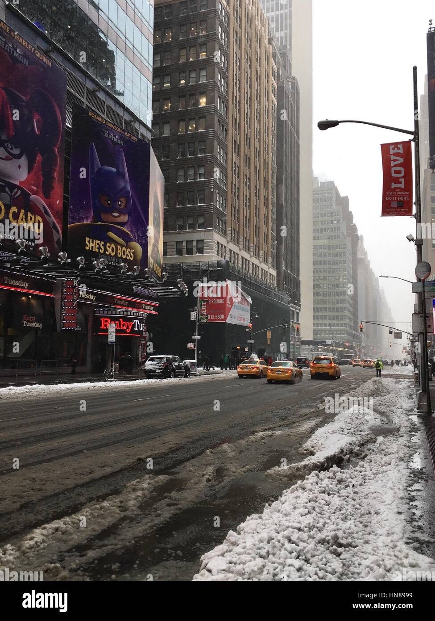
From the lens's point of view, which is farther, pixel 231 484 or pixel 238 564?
pixel 231 484

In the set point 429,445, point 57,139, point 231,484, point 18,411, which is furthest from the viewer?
point 57,139

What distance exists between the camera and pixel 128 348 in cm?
4516

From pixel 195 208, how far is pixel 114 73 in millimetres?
26423

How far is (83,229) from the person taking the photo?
3478 centimetres

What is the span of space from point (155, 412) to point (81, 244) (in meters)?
23.4

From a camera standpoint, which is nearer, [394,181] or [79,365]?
[394,181]

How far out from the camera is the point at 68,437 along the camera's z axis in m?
9.75

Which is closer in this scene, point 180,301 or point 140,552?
point 140,552

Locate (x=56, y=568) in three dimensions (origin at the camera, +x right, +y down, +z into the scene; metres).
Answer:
(-1.28, 2.06, 3.77)

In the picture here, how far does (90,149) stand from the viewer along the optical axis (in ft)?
117

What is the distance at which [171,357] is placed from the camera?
117 ft

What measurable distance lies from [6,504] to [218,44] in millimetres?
76180

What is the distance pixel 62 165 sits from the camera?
31922mm

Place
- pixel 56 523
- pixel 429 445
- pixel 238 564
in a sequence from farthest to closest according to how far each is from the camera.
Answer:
pixel 429 445
pixel 56 523
pixel 238 564

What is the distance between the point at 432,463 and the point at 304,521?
406 cm

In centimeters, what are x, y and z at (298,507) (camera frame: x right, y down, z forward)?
(88, 215, 516)

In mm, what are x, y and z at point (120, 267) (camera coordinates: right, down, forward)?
(-7806, -3435, 38156)

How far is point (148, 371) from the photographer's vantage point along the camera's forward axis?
111 feet

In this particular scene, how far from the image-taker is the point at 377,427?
11898 millimetres

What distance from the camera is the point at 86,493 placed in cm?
587

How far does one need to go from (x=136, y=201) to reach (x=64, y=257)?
12.4 metres

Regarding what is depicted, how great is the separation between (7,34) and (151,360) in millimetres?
22203
